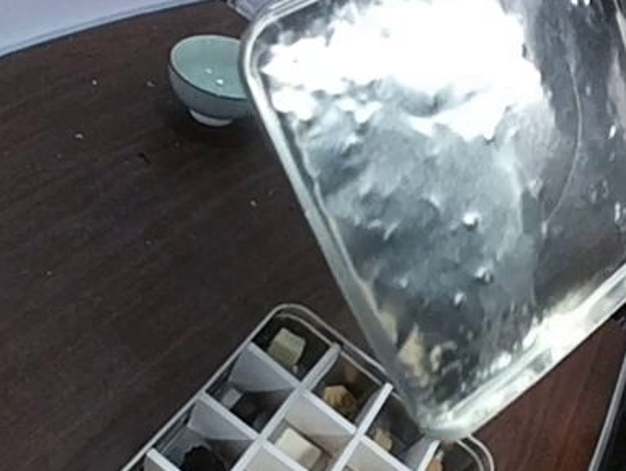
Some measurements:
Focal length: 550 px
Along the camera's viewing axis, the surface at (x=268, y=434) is 11.7 inches out.
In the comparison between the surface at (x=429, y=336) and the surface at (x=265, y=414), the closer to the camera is the surface at (x=429, y=336).
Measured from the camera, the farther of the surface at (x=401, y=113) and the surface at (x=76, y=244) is the surface at (x=76, y=244).
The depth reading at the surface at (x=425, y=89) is 6.9 inches.
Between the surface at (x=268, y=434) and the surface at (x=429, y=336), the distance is 6.0 inches.
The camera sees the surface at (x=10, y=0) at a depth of 19.8 inches.
